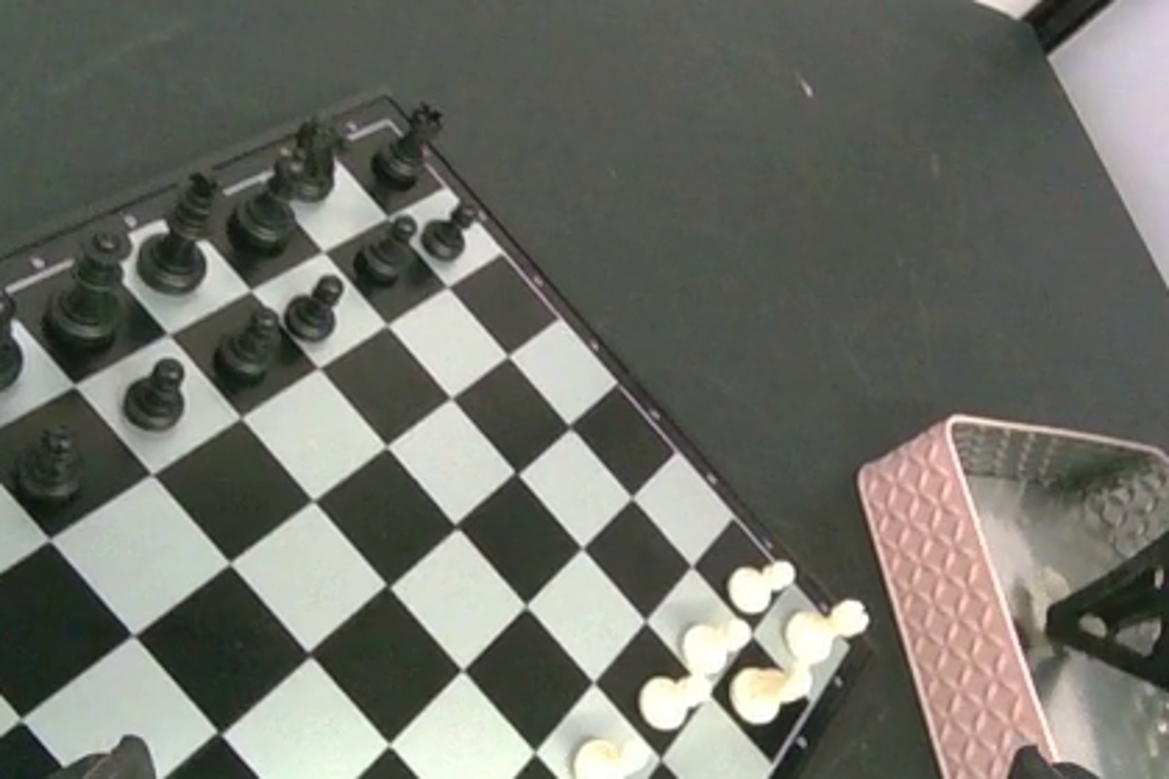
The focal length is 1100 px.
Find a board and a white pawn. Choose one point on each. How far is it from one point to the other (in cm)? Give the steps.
Board: pixel (402, 566), depth ≈ 31.7 cm
White pawn: pixel (750, 585), depth ≈ 37.8 cm
Offset across the image ≈ 11.1 cm
Depth offset = 37.8 - 31.7 = 6.1 cm
Straight-line distance = √(offset across the image² + depth offset²) = √(11.1² + 6.1²) = 12.7 cm
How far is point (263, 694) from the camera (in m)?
0.280
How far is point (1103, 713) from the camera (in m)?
0.486
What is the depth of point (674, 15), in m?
0.563
